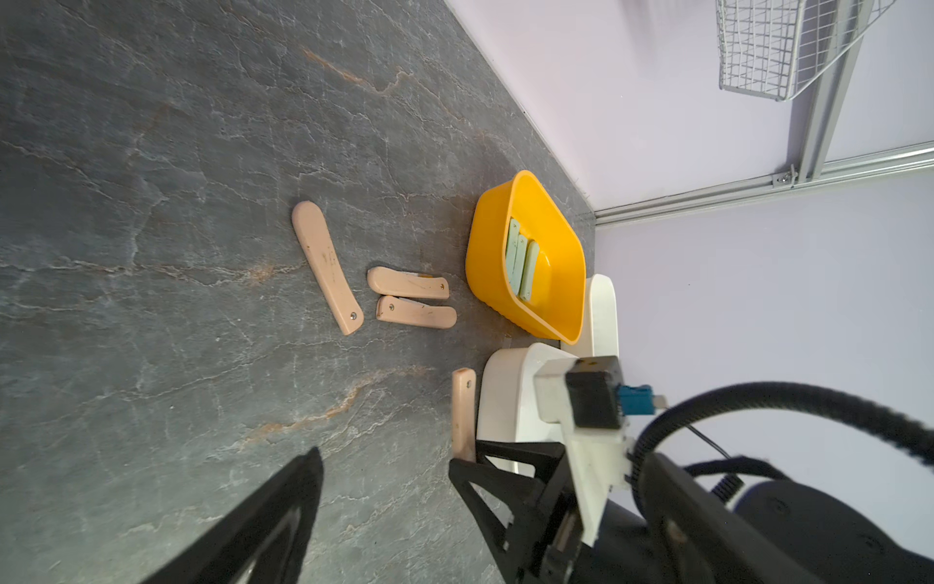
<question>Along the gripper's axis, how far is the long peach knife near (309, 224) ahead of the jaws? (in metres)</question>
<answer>0.174 m</answer>
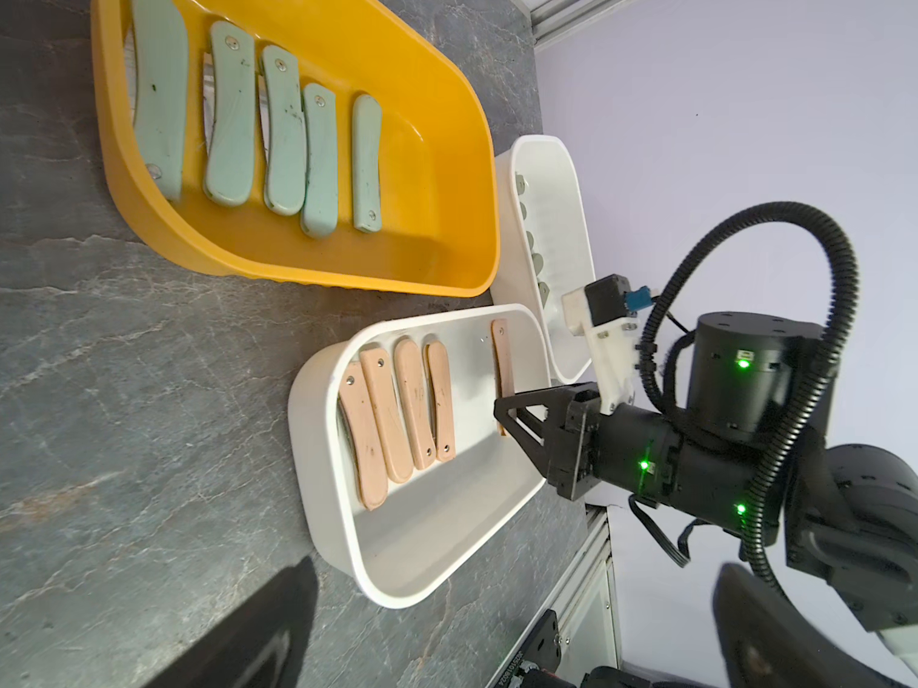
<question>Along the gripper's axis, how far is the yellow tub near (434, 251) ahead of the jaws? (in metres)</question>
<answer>0.300 m</answer>
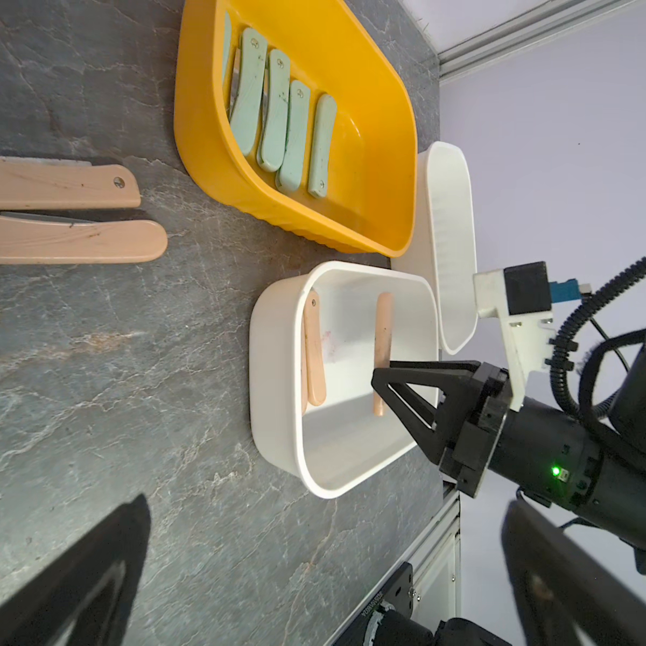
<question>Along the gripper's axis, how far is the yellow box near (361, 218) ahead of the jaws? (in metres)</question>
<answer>0.336 m</answer>
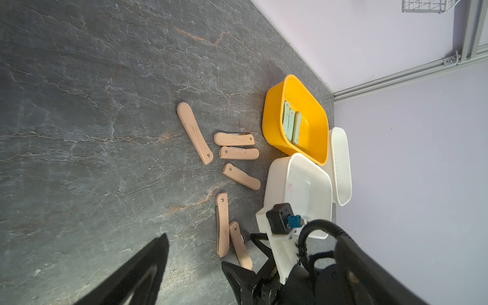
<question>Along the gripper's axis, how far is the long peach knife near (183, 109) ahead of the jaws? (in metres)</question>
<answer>0.201 m</answer>
